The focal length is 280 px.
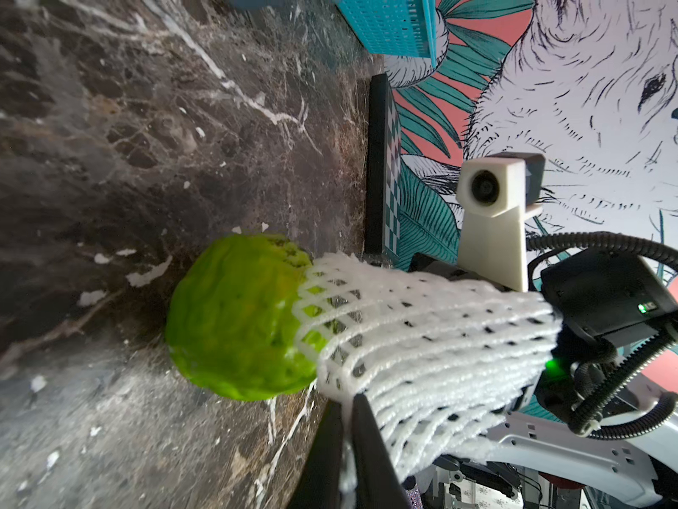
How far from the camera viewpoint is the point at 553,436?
1.184ft

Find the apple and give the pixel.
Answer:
(236, 317)

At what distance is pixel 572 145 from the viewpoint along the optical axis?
54.5 cm

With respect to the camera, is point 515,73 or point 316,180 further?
point 515,73

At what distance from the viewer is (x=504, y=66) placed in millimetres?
563

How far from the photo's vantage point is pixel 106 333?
0.364 feet

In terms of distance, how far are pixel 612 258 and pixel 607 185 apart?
0.492 m

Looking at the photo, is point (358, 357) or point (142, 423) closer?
point (358, 357)

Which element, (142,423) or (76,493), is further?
(142,423)

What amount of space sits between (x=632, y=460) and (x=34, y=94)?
0.578 m

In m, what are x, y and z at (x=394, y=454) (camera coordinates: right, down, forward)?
(0.020, 0.066, 0.101)

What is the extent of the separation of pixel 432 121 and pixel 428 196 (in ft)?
0.514

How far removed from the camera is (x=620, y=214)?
1.757ft

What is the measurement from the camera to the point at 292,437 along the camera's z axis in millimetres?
238

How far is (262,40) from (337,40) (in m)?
0.175

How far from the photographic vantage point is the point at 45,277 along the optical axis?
0.094 metres

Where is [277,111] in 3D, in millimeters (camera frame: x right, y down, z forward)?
(-47, -103, 218)

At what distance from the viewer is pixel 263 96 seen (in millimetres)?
201
